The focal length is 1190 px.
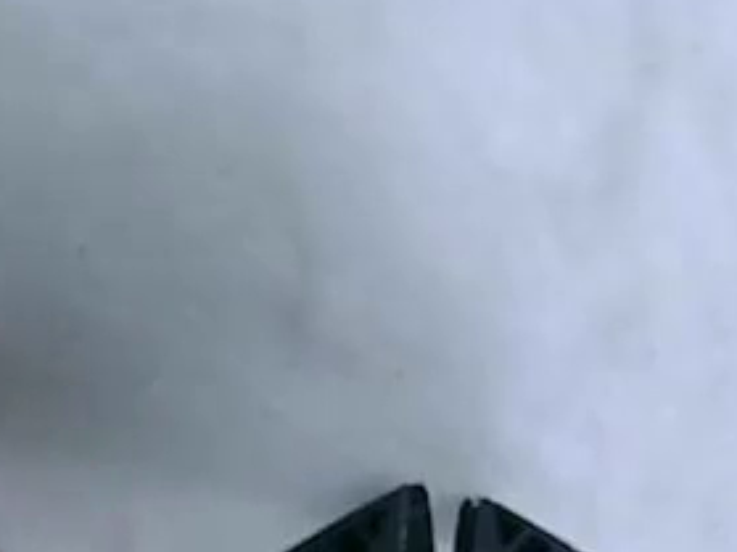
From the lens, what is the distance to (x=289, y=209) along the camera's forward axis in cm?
10.6

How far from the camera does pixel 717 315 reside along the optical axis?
10.5cm

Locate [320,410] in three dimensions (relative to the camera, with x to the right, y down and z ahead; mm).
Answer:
(-5, 13, 114)

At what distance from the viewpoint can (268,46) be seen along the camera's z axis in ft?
0.331

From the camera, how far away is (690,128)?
0.324 feet

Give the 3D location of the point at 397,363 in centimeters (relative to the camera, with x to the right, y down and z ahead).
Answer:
(0.3, 0.8, 11.1)

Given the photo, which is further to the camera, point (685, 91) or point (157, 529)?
point (157, 529)

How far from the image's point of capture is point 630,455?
112mm

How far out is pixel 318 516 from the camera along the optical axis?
119 millimetres

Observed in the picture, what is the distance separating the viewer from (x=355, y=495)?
0.385ft

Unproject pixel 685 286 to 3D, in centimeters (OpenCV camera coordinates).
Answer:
(2.8, 0.1, 10.4)

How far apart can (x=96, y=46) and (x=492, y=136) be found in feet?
0.110

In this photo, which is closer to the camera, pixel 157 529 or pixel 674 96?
pixel 674 96

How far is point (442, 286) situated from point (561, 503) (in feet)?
0.085

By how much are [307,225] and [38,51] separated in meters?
0.026

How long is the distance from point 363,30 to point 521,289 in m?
0.026

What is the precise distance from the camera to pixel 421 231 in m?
0.105

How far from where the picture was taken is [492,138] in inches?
3.97
